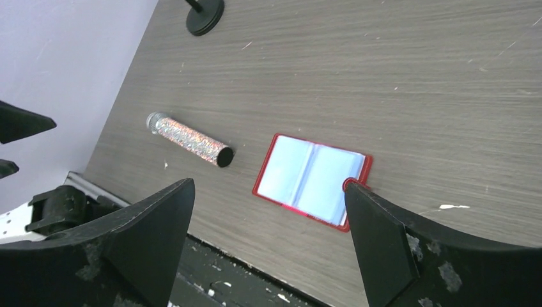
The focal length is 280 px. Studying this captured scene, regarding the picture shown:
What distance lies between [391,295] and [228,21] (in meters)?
0.632

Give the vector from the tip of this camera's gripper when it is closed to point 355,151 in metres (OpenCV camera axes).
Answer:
(0.114, -0.020, 0.221)

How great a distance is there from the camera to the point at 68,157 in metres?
0.750

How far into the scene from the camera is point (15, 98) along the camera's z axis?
64.0 cm

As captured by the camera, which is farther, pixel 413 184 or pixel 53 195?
pixel 53 195

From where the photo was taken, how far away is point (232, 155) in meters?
0.479

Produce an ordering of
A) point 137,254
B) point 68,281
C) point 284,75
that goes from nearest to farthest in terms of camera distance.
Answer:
point 68,281, point 137,254, point 284,75

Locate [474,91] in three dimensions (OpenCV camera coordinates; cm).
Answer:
(23.6, -7.3, 31.9)

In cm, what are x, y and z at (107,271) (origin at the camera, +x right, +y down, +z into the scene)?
(-4.4, 3.1, 7.2)

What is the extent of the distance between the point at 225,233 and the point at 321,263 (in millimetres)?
164

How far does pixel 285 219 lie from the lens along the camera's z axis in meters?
0.395

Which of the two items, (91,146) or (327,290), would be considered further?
(91,146)

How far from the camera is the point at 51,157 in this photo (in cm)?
71.8

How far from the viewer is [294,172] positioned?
1.315ft

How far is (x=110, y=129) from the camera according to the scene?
73.0cm

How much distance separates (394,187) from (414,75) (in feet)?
0.497

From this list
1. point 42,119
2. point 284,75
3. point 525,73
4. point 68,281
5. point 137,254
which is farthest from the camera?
point 284,75

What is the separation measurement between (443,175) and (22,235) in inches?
25.03

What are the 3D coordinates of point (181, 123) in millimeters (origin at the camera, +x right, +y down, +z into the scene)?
(-191, -66, 581)

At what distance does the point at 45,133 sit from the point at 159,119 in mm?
381

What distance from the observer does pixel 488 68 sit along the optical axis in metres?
0.319

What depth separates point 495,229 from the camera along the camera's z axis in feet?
0.900

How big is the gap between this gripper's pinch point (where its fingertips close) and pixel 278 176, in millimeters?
264

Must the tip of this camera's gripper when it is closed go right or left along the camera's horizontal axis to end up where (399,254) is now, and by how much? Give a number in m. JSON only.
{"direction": "right", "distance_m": 0.042}

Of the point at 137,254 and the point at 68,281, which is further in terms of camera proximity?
the point at 137,254

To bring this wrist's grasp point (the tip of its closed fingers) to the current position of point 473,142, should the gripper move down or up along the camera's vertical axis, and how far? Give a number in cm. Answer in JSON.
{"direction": "up", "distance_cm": 3.0}

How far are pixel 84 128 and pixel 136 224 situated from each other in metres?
0.838
